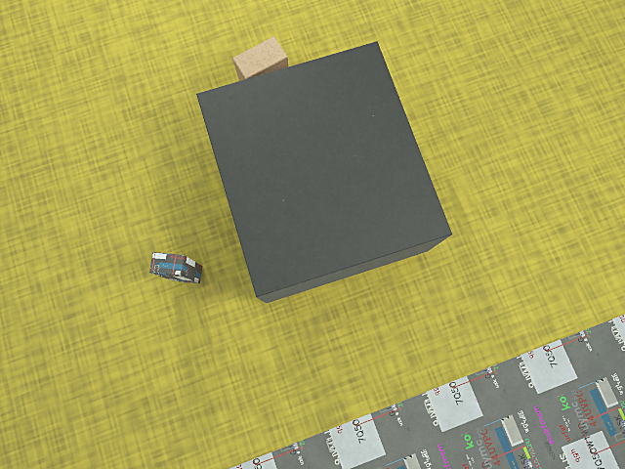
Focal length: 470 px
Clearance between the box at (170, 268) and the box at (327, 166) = 5.4 cm
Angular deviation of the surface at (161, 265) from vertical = 90°
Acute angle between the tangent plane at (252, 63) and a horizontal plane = 0°
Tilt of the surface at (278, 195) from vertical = 90°
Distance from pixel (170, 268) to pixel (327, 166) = 17.0 cm
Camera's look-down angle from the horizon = 78°
